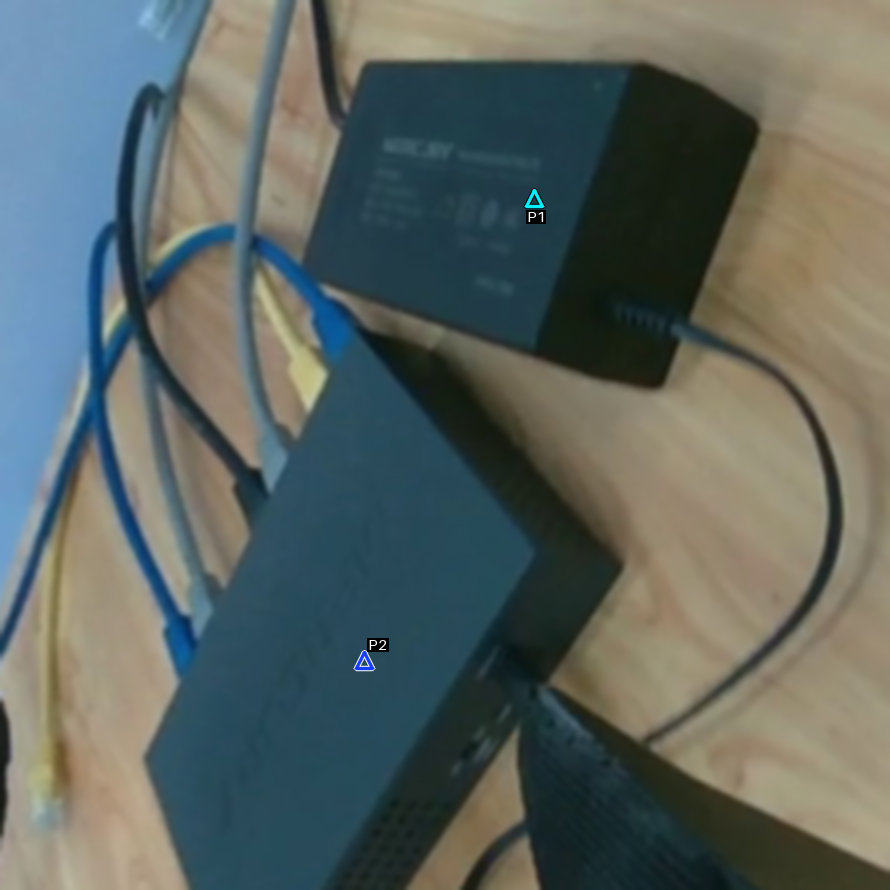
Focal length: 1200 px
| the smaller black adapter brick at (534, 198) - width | 57 mm |
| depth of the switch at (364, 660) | 286 mm |
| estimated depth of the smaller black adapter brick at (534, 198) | 240 mm |
